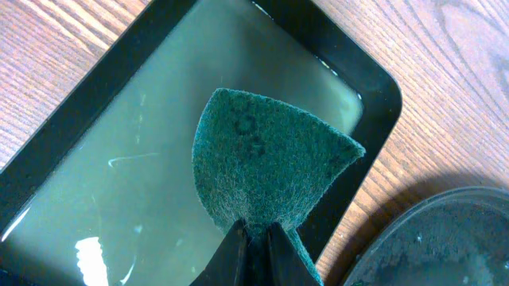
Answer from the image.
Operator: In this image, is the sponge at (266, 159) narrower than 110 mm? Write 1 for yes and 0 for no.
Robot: 1
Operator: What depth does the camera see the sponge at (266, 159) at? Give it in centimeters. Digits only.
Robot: 9.4
